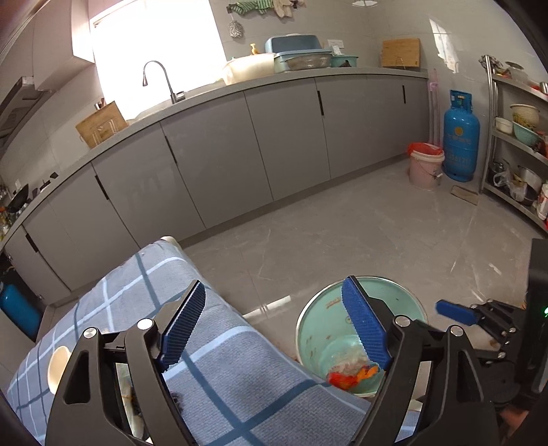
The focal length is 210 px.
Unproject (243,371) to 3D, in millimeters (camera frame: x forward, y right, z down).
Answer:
(183, -30, 153)

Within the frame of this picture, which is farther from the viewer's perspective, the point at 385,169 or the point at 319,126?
the point at 385,169

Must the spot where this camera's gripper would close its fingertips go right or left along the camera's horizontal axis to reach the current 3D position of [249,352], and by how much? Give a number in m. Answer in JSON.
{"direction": "left", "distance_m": 0.024}

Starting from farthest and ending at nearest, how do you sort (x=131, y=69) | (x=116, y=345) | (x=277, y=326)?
(x=131, y=69), (x=277, y=326), (x=116, y=345)

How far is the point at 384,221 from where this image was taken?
39.61 inches

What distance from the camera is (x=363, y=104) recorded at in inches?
43.38

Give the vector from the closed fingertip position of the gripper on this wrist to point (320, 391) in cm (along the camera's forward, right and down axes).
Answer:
(2.8, 4.8, 13.0)

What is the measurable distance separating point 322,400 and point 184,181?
3.469 ft

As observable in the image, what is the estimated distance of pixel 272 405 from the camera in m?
0.146

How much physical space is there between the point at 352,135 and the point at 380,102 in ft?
1.169

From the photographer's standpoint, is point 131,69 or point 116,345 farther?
point 131,69

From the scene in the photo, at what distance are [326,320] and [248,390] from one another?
26.1cm

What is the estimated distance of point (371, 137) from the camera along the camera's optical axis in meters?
1.248

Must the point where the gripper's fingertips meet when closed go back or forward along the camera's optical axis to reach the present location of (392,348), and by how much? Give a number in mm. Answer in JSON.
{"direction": "back", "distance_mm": 67}

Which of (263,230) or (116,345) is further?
(263,230)

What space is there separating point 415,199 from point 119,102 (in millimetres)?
2090

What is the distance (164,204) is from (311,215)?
2.655 feet

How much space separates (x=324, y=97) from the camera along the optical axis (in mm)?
1006

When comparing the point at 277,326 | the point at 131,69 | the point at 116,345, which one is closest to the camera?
the point at 116,345

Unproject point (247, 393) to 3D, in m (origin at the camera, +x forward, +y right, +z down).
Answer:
(0.161, -0.024, 0.167)

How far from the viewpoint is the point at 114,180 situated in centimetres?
84.2

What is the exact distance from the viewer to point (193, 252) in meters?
1.173

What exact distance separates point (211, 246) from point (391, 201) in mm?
1093

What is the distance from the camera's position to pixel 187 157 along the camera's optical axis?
94.3 cm

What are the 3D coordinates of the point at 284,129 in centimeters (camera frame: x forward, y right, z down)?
(103.8, 6.6, -50.5)

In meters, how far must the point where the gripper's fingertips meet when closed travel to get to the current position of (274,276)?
0.809

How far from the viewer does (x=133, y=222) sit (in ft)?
3.253
